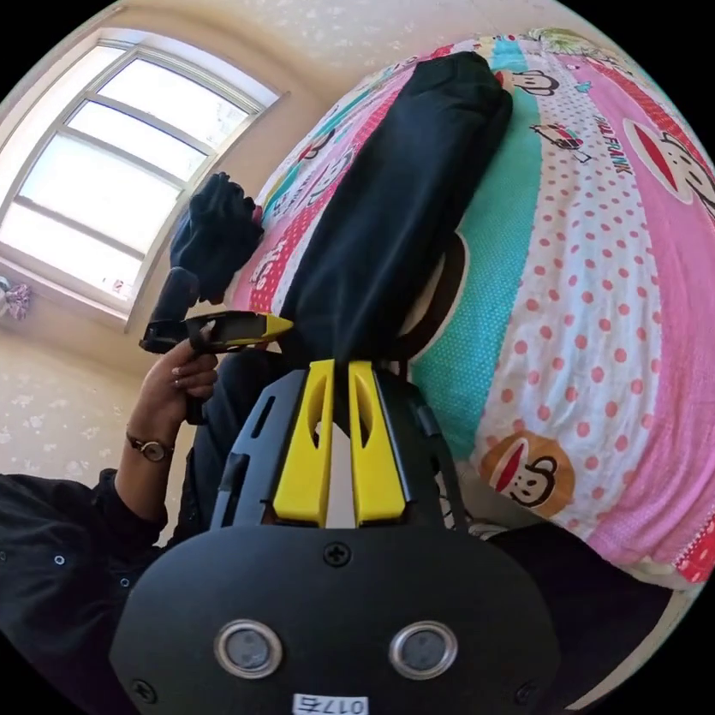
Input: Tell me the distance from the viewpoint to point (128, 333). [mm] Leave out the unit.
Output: 1014
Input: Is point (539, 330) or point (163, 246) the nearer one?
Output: point (539, 330)
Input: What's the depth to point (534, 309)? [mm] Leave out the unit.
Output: 134
